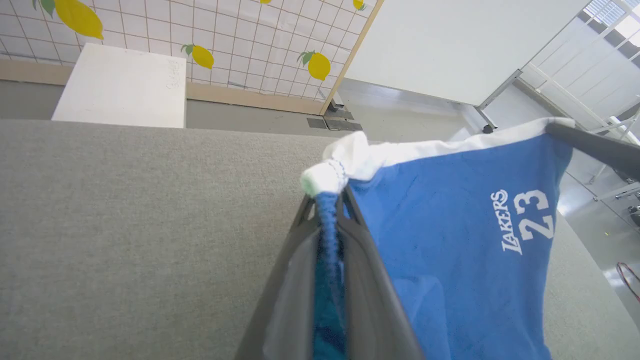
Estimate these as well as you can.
### Which of the spot at pixel column 224, row 123 and the spot at pixel column 181, row 225 is the camera farther from?
A. the spot at pixel column 181, row 225 B. the spot at pixel column 224, row 123
B

### depth from camera for the spot at pixel column 434, row 13
A. 90.8 cm B. 143.7 cm C. 227.4 cm D. 359.8 cm
A

### please estimate depth for the spot at pixel column 394, row 120
A. 29.4 cm B. 57.6 cm C. 221.5 cm D. 113.0 cm
D

### How much greater is the camera distance to the spot at pixel column 578, row 88 than to the spot at pixel column 47, row 271?
A. 206.1 cm B. 356.1 cm
A

### Estimate how far from the lens the spot at pixel column 78, row 139 is.
A. 36.5 cm B. 21.5 cm
B

### How far is it from the spot at pixel column 78, row 139 over to the spot at pixel column 578, row 88?
A. 143.1 cm B. 345.6 cm C. 222.4 cm
B

### Measure how far the spot at pixel column 394, row 120 and the spot at pixel column 47, row 271 are from each other.
A. 62.3 cm B. 115.3 cm C. 33.7 cm D. 213.5 cm
B

### Next, the distance between the spot at pixel column 181, row 225 and the spot at pixel column 434, row 13.
A. 110.5 cm B. 235.6 cm
A

